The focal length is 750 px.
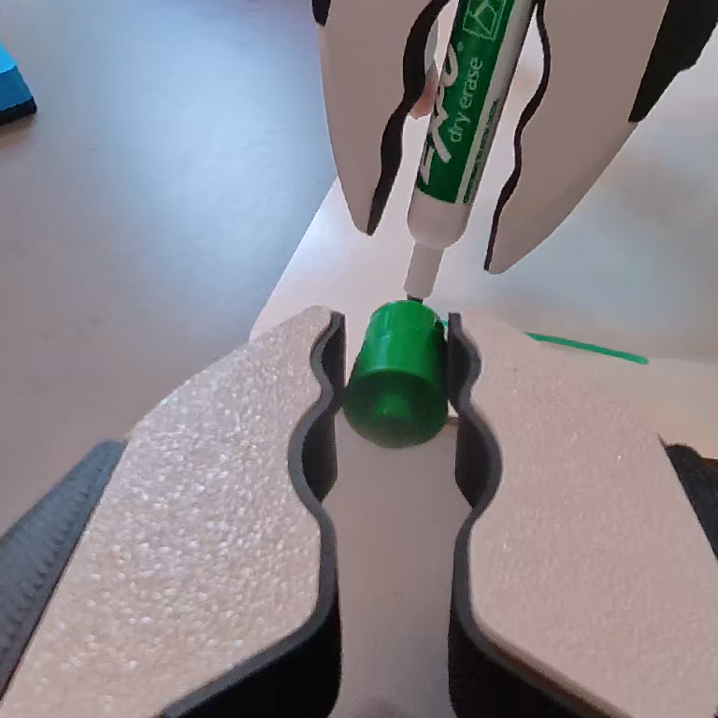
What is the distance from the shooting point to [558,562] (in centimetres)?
7.7

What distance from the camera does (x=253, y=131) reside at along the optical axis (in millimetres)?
312

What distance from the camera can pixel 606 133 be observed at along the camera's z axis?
0.176m

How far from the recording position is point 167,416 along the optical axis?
10.0cm
